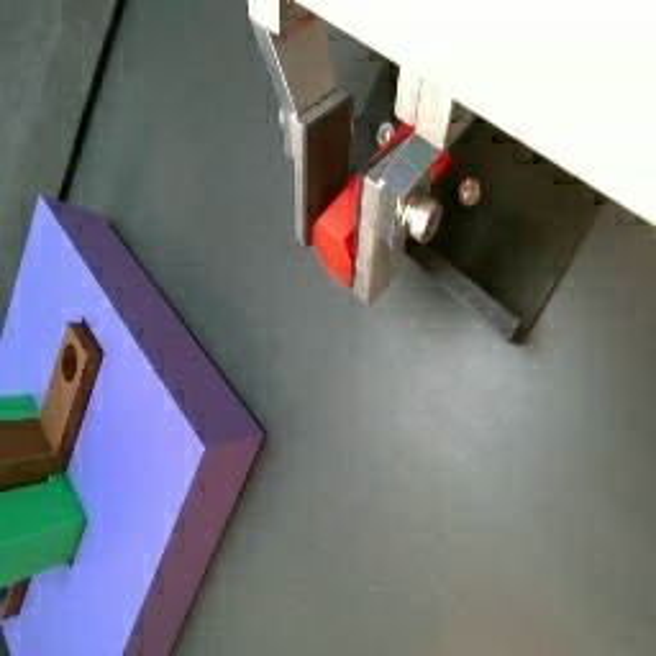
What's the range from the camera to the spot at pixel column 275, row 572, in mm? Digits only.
247

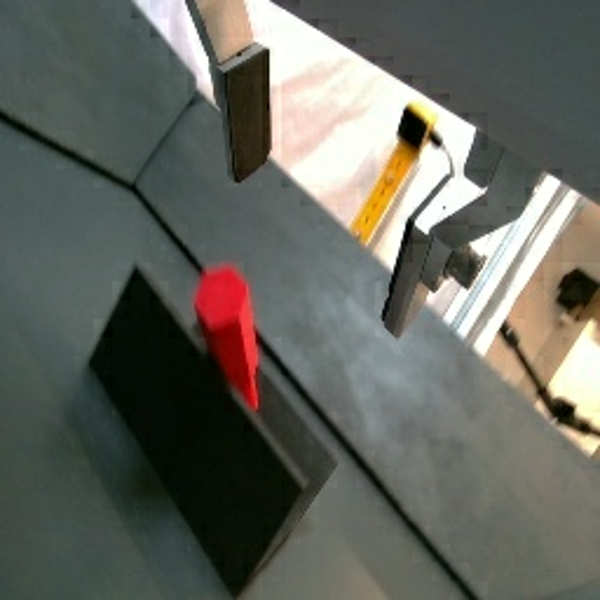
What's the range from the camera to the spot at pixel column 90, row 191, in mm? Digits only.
389

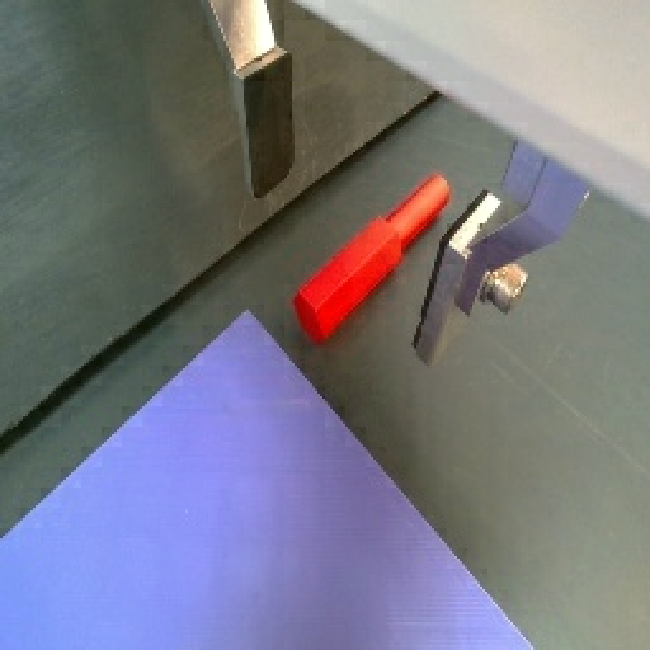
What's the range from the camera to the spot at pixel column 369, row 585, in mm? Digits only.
91

